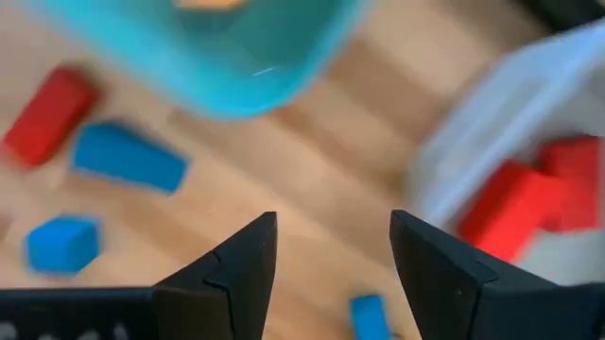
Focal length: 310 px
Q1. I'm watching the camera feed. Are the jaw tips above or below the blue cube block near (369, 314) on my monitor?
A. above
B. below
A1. A

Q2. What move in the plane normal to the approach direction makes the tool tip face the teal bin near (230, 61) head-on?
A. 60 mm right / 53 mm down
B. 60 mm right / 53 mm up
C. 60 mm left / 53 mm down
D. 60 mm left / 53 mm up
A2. D

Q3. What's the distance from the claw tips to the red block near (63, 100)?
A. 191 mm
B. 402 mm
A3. A

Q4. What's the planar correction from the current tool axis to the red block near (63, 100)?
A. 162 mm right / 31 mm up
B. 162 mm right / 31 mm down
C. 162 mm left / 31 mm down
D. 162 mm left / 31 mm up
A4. D

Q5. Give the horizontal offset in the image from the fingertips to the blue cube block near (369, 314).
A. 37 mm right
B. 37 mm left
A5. A

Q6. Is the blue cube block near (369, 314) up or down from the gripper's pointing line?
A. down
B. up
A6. A

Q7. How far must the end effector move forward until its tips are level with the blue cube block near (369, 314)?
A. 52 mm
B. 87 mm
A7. B

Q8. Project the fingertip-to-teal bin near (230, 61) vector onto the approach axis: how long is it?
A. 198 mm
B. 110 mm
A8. B

